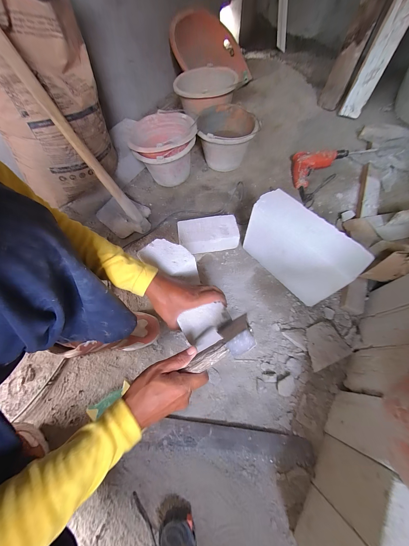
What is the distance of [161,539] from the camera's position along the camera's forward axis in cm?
37.9

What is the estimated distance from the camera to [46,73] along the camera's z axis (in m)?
0.47

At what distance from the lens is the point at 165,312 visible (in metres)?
0.38

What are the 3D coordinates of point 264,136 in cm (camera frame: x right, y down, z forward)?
(28.6, -65.2, 93.2)

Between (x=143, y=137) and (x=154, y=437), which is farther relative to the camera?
(x=143, y=137)

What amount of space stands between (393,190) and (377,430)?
0.88 metres

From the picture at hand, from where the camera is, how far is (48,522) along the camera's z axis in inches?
8.25

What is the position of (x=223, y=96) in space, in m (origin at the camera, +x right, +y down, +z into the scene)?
(0.079, -0.740, 0.815)

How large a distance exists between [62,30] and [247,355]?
932 millimetres

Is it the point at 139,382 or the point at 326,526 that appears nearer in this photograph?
the point at 139,382

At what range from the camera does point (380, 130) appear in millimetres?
872

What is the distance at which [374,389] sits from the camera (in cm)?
39.4

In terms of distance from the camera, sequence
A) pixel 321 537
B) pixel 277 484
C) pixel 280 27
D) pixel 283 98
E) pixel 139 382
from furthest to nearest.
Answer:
pixel 280 27, pixel 283 98, pixel 277 484, pixel 321 537, pixel 139 382

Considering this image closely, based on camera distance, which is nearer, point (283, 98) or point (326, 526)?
point (326, 526)

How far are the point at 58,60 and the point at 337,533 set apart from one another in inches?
44.79

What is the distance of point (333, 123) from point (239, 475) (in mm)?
1477

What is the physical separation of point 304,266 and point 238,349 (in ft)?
1.03

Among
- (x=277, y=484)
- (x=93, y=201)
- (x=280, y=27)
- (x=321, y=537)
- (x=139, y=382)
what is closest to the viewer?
(x=139, y=382)

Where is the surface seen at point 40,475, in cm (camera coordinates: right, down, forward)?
(-19.0, 23.5, 22.5)

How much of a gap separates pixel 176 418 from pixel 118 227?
65.7cm

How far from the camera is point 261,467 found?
1.429ft

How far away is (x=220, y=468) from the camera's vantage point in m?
0.44

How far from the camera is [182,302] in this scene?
382 mm
